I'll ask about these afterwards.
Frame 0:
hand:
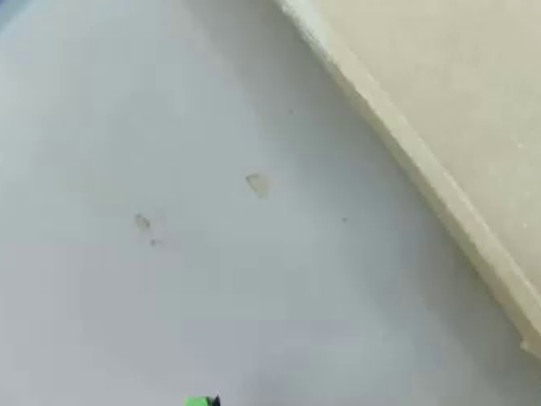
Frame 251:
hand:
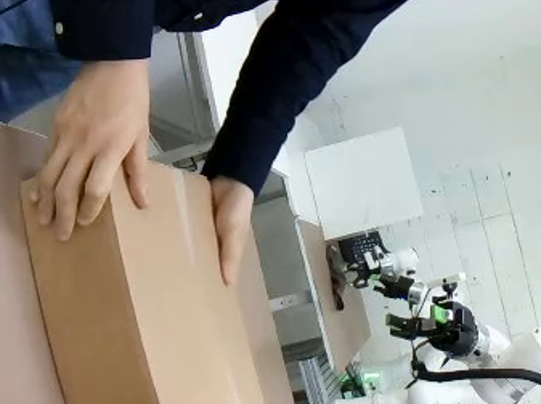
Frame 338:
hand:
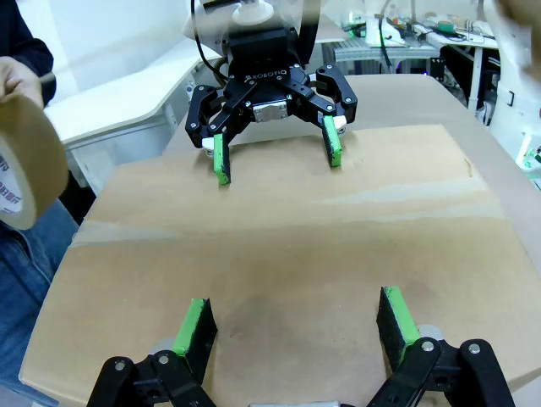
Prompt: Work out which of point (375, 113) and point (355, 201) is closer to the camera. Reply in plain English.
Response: Point (355, 201) sits closer.

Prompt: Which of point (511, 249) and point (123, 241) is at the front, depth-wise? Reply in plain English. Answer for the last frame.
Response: point (511, 249)

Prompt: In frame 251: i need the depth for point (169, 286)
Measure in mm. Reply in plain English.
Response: 556 millimetres from the camera.

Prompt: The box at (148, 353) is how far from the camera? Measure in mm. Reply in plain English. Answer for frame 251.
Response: Close to 483 millimetres.

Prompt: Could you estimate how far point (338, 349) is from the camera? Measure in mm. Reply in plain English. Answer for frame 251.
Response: I'd say 2116 millimetres.

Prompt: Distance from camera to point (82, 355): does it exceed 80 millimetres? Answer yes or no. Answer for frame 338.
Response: yes

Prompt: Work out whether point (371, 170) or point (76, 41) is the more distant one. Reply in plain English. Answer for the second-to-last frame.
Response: point (371, 170)

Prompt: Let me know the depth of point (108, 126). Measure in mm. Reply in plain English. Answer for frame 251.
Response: Looks like 478 millimetres.

